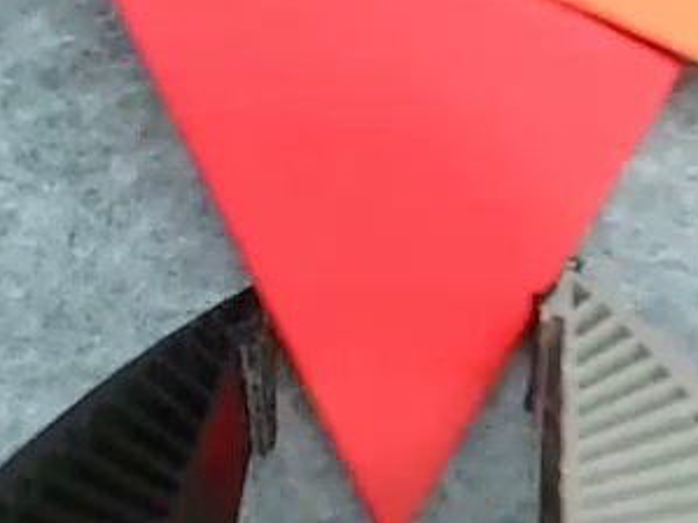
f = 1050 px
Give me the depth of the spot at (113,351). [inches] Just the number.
5.0
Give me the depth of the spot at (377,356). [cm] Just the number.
11.5
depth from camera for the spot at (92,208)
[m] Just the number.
0.118
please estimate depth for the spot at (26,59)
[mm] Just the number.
110
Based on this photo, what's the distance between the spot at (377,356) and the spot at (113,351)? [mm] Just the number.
33
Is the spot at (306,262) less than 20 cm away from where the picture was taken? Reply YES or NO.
YES.
